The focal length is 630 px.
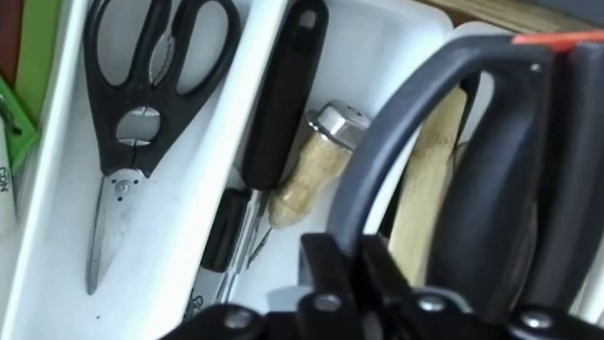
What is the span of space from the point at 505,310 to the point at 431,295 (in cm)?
5.4

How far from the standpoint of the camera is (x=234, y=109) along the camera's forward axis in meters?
0.337

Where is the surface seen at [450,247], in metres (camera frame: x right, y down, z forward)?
(0.040, 0.022, 0.181)

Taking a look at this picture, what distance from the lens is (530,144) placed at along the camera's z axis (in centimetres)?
16.3

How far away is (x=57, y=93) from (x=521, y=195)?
0.751ft

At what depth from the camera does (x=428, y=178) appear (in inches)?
14.95

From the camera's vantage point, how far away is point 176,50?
33.1 cm

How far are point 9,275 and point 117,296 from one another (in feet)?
0.220

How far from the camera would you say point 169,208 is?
37.8 centimetres

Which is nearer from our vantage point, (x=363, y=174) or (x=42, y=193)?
(x=363, y=174)

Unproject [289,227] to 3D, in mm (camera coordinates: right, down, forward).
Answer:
(-9, 36, 404)

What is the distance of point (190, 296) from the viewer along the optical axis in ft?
1.279

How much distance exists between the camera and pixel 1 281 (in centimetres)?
36.7

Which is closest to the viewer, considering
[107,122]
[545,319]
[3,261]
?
[545,319]

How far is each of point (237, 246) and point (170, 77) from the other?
113mm

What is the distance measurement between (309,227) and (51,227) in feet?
0.524

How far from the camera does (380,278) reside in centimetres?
14.3

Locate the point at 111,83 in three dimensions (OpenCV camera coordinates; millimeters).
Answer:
(-100, -46, 327)

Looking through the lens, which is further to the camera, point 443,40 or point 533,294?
point 443,40

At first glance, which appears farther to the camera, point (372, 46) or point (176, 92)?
point (372, 46)

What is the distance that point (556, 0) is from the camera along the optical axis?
30.0 cm

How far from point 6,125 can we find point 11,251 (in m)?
0.081

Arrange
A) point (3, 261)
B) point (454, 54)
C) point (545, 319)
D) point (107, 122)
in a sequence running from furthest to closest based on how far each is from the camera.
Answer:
1. point (3, 261)
2. point (107, 122)
3. point (454, 54)
4. point (545, 319)
